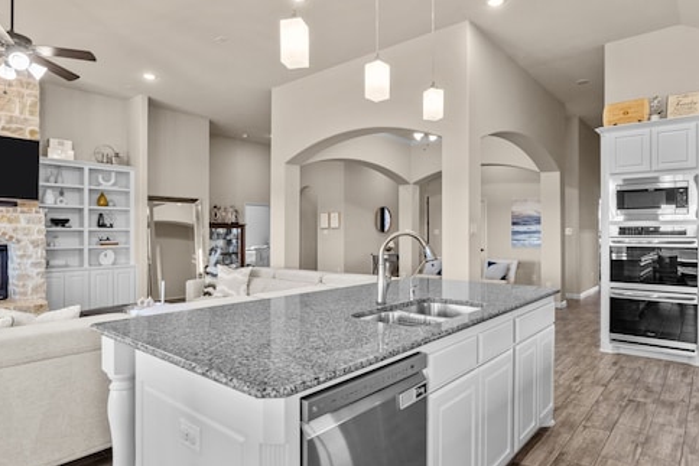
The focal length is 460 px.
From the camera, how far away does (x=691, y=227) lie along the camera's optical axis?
164 inches

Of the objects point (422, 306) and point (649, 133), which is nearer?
point (422, 306)

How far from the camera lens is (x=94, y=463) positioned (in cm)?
248

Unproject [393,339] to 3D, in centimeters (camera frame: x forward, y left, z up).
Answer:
(156, -15, -37)

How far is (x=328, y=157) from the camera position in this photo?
8.20 meters

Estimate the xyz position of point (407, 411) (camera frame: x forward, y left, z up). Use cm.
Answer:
(147, -19, -59)

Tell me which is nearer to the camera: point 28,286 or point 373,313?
point 373,313

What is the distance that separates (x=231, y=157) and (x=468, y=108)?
6.43 m

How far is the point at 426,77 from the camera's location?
16.7 feet

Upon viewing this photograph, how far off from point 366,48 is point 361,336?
180 inches

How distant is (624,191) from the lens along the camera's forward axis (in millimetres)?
4531

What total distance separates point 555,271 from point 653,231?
3.31 metres

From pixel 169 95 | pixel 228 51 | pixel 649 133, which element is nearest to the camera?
pixel 649 133

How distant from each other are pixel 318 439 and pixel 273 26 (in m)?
4.67

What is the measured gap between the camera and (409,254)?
9.82 meters

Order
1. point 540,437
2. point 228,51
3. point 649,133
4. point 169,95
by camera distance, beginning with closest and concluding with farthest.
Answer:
point 540,437 < point 649,133 < point 228,51 < point 169,95

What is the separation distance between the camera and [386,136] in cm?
942

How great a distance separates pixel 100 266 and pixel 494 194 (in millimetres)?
7869

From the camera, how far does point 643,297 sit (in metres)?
4.40

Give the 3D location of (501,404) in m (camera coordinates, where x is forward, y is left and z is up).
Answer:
(2.13, -0.73, -0.82)

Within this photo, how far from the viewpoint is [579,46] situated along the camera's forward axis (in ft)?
17.3

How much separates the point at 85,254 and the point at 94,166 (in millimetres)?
1350
